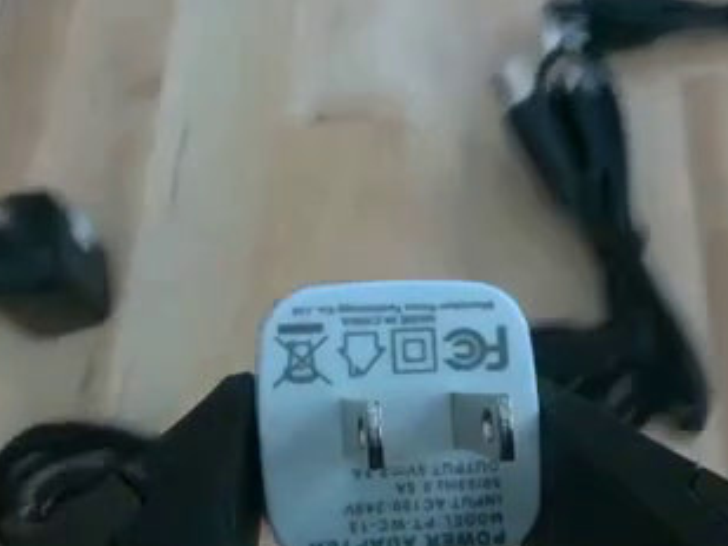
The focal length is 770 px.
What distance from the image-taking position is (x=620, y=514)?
0.08 m

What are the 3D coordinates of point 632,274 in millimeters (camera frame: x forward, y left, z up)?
(213, -73, 0)

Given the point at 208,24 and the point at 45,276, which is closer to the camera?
the point at 45,276

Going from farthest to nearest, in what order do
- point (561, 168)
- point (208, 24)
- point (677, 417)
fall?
point (208, 24) → point (561, 168) → point (677, 417)

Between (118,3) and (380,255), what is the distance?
15.2 cm

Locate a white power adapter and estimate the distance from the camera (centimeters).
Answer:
(389,424), 8.6 centimeters

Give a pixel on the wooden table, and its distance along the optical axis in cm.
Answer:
[177,81], 27.8 cm

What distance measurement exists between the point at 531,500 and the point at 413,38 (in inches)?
8.41

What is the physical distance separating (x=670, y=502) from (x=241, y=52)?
242 mm

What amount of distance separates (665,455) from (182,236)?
7.68 inches

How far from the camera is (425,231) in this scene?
0.24 m

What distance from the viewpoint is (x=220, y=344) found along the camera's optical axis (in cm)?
23.5

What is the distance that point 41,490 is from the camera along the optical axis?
0.21 metres

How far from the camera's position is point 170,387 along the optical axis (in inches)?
9.10

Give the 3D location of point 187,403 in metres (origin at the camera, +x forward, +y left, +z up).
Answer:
(0.229, 0.053, -0.039)

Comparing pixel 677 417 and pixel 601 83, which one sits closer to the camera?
pixel 677 417

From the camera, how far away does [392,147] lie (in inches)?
10.09

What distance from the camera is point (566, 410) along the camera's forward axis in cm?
9.5

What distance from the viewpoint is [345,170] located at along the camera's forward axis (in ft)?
0.83

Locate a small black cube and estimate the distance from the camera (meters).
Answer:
(36,257), 0.211 meters
